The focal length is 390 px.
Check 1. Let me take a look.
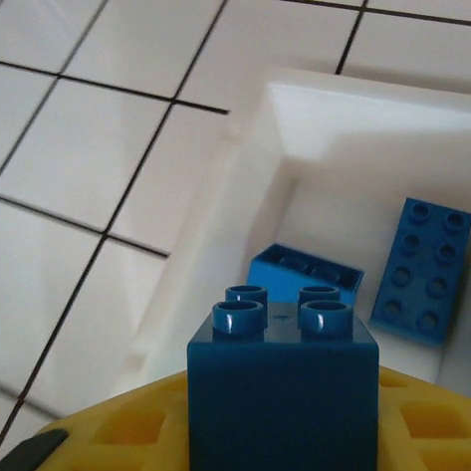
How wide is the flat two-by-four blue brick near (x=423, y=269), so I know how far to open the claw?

approx. 3.2 cm

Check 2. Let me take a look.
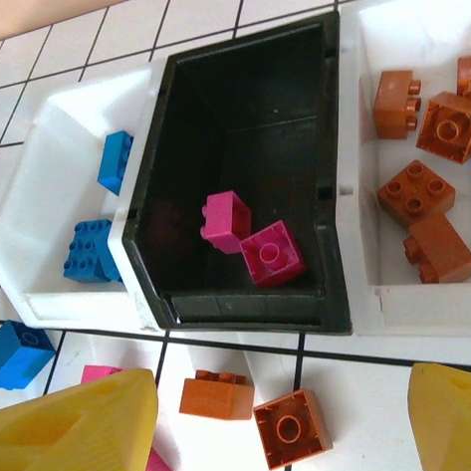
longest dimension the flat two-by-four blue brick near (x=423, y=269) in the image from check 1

approx. 6.4 cm

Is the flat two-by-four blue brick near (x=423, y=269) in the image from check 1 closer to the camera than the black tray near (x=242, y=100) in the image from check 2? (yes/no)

yes

